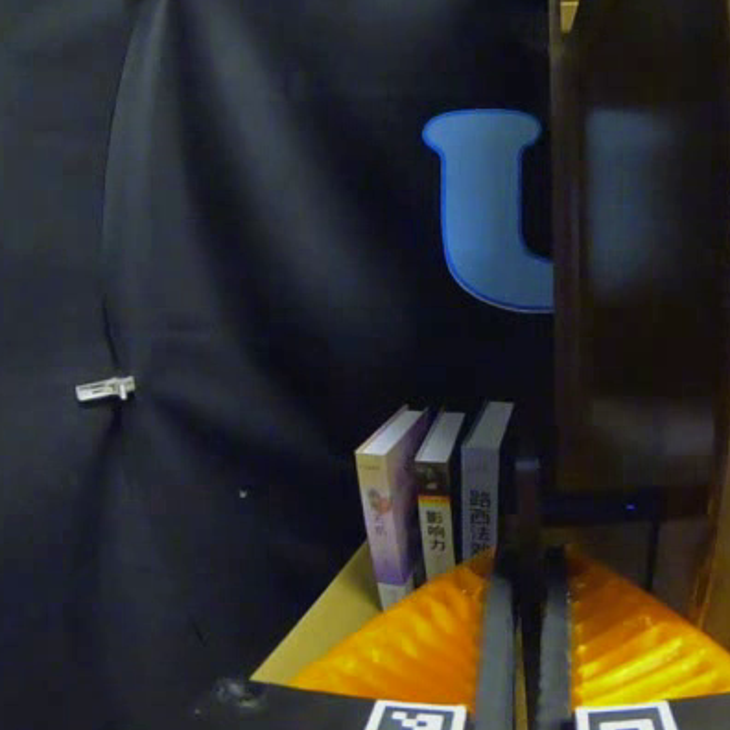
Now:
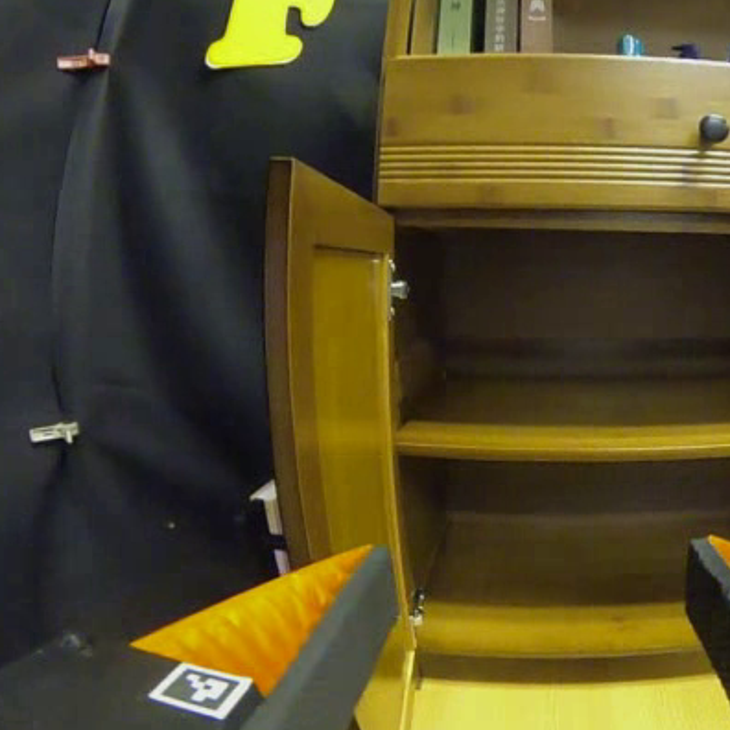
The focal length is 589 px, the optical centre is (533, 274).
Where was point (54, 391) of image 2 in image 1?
[106, 340]
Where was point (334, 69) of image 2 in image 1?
out of view
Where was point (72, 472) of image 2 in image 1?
[128, 435]
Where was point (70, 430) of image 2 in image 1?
[125, 385]
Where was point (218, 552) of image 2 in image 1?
[300, 524]
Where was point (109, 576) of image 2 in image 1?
[170, 555]
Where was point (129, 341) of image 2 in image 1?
[196, 278]
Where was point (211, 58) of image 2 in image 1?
out of view
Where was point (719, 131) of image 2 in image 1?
out of view
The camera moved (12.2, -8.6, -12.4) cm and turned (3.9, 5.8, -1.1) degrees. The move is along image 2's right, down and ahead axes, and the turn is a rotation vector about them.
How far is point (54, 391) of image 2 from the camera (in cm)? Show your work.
Match in image 1: (106, 340)
Lens distortion: too large to triangulate
Estimated depth ≈ 75.4 cm
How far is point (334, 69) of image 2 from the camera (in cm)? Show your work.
Match in image 1: out of view, so can't triangulate
Estimated depth ≈ 90.4 cm
